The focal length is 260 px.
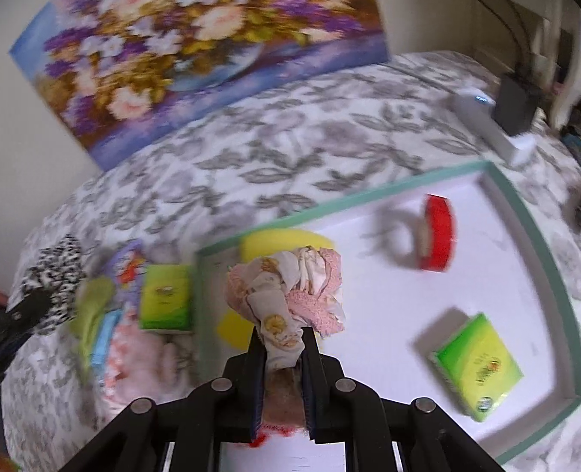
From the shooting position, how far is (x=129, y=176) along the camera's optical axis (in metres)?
0.397

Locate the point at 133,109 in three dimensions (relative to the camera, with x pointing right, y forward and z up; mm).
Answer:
(-272, 368, 235)

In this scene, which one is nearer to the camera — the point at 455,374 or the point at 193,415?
the point at 193,415

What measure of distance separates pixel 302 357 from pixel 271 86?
418 mm

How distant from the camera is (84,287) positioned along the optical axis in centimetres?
28.9

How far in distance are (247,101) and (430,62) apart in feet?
1.083

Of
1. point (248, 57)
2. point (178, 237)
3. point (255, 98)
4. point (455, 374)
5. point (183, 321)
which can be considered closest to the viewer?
point (455, 374)

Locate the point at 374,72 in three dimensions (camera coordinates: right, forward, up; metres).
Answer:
(0.136, 0.350, 0.267)

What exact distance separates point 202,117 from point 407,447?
1.594ft

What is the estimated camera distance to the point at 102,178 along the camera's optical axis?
0.441 metres

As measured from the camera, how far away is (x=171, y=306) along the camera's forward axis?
0.210 meters

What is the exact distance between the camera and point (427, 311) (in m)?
0.174

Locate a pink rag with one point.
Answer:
[287, 293]

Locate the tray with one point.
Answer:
[531,216]

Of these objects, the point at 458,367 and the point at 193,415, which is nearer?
the point at 193,415

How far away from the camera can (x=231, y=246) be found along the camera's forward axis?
229 mm

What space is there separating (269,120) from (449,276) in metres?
0.292

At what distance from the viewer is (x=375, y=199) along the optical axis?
0.215 metres

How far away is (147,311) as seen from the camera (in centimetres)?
20.3
